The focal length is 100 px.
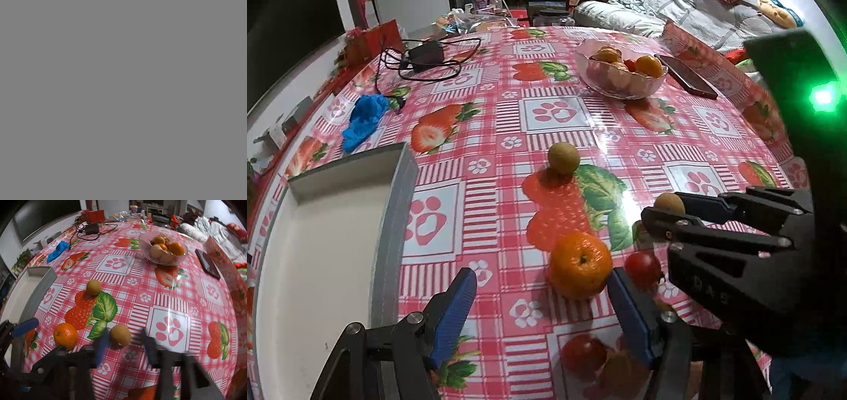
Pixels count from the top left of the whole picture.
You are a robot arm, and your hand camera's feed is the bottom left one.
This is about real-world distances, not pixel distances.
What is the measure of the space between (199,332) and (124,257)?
0.223 meters

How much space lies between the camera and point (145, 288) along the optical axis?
16.2cm

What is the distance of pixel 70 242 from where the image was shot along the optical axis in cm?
29.9

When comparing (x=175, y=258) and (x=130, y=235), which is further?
(x=130, y=235)

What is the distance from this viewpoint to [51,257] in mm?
237

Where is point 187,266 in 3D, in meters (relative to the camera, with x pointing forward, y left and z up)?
(0.198, -0.168, 0.103)

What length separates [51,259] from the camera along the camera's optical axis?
0.237 metres

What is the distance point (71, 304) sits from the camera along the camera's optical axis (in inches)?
5.88

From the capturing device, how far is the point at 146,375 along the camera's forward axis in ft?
0.312

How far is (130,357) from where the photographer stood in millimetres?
109

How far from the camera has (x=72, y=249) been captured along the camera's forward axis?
259 mm

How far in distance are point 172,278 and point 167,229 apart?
0.431m

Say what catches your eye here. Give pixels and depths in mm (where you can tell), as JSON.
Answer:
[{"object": "clear bowl", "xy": [163, 247]}, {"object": "brown kiwi", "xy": [120, 335], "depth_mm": 103}]

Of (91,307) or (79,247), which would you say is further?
(79,247)

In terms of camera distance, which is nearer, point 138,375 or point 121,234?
point 138,375

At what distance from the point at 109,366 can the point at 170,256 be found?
0.707 feet

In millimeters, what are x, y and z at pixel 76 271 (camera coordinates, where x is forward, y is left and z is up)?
(191, 113, 78)

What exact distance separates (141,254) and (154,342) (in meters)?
0.212
